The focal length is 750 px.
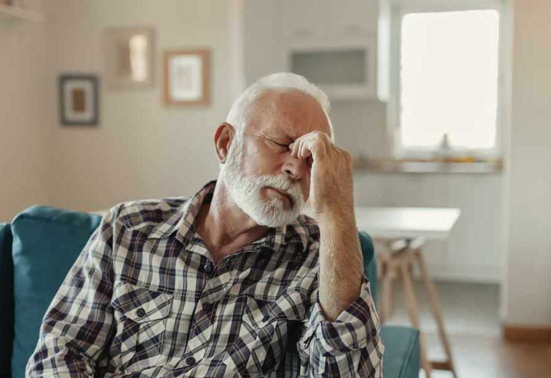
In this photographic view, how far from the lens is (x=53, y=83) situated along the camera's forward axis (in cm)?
475

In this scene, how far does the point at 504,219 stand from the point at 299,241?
292cm

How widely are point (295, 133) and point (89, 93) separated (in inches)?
137

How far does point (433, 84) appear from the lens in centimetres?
664

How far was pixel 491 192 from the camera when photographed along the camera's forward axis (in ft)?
18.7

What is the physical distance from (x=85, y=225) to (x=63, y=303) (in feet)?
0.84

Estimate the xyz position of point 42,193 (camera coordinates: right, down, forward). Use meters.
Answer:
(-1.48, 0.03, 4.73)

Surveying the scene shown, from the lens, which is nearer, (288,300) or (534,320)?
(288,300)

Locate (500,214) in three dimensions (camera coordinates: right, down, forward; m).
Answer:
(1.73, 0.20, 5.75)

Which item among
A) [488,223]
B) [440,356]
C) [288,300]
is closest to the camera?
[288,300]

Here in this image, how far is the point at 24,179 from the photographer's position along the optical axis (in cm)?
453

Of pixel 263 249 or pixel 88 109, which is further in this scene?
pixel 88 109

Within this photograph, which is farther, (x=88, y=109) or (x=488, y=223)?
(x=488, y=223)

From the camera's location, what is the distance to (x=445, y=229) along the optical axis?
9.03ft

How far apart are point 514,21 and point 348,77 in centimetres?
208

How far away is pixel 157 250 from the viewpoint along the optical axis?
1.51m

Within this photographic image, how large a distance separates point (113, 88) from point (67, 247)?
320 centimetres

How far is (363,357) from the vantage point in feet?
4.25

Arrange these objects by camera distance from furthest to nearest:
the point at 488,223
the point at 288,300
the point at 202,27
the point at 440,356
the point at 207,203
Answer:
the point at 488,223
the point at 202,27
the point at 440,356
the point at 207,203
the point at 288,300

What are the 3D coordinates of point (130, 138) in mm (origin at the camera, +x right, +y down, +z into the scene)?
(-910, -317, 4692)

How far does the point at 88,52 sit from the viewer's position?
15.5 feet

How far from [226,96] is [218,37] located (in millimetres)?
354

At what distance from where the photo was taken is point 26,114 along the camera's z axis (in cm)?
453
